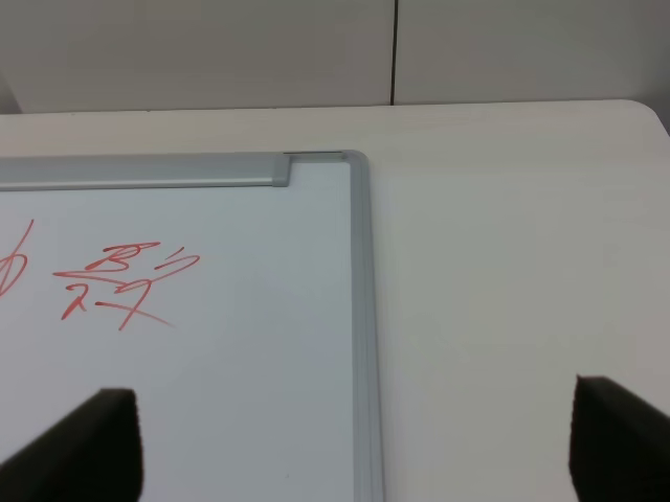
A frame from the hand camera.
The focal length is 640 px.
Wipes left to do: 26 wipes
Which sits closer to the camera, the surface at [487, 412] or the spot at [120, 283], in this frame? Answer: surface at [487, 412]
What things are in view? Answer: A whiteboard with red writing, a pale tabletop, grey panels, gripper tips
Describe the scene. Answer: A whiteboard with a grey frame lies on a pale tabletop, with red handwritten marks on its left part. The right side of the table is empty, and grey panels stand behind it. Blurry dark gripper tips show at the lower edges.
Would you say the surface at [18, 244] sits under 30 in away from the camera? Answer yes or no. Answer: Yes.
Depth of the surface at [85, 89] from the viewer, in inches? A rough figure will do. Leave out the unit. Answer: 26
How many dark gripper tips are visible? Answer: Two
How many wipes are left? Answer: 26 wipes
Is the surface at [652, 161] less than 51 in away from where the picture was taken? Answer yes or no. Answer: Yes.
